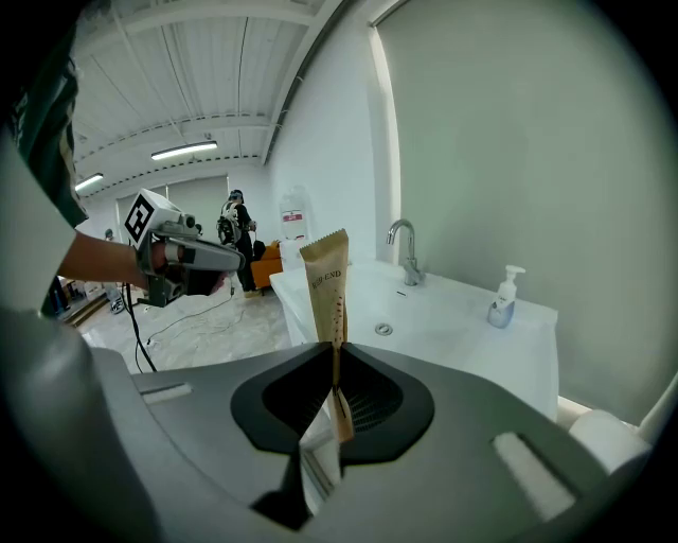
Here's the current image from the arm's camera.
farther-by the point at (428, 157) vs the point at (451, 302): 14.1 cm
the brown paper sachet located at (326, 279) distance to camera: 12.5 cm
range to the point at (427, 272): 74.4 cm
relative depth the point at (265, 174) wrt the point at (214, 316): 191.1 cm
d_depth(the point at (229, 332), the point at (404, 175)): 74.8 cm
